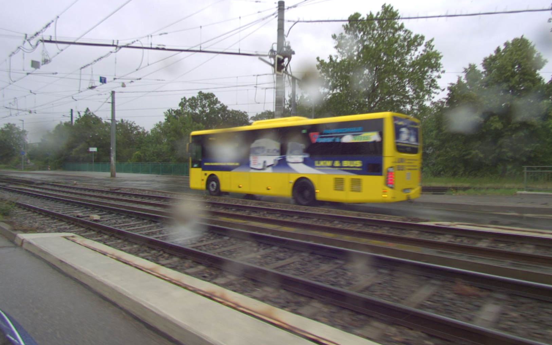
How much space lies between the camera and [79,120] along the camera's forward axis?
5644 cm

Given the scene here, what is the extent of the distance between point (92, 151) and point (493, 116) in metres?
51.6

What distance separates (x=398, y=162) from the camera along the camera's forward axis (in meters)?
9.67

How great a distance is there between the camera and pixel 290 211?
10863mm

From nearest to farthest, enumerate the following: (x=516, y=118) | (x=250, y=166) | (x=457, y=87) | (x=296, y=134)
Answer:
(x=296, y=134) < (x=250, y=166) < (x=516, y=118) < (x=457, y=87)

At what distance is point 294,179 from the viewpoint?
12292mm

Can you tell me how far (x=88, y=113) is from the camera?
204ft

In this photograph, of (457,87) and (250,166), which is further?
(457,87)

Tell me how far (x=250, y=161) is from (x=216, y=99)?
53.1 metres

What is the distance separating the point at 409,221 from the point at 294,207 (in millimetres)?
3954

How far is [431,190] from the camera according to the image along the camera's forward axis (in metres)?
9.20

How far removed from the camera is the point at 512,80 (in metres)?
25.9

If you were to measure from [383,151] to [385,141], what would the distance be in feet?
1.01

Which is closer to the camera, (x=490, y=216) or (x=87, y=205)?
(x=490, y=216)

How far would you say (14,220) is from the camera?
30.4 ft

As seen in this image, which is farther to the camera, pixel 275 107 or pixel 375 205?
pixel 275 107

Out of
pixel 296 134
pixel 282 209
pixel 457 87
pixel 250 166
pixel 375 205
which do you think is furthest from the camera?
pixel 457 87

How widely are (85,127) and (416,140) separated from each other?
59.9m

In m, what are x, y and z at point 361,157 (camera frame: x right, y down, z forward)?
(2.66, -0.45, 10.44)

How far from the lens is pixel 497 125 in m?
26.2

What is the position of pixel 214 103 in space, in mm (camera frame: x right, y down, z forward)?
(-11886, -13083, 65996)

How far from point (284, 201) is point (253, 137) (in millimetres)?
2838

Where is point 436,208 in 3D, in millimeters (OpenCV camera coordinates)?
(4350, 941, 9136)
